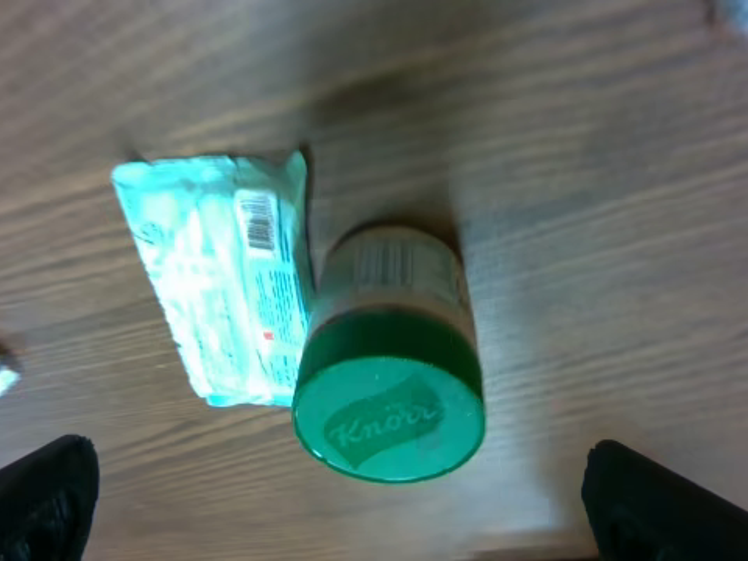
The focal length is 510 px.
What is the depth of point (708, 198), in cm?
19.8
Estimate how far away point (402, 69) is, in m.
0.18
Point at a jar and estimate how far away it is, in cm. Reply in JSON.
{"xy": [388, 396], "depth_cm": 16.1}
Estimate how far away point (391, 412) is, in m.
0.17
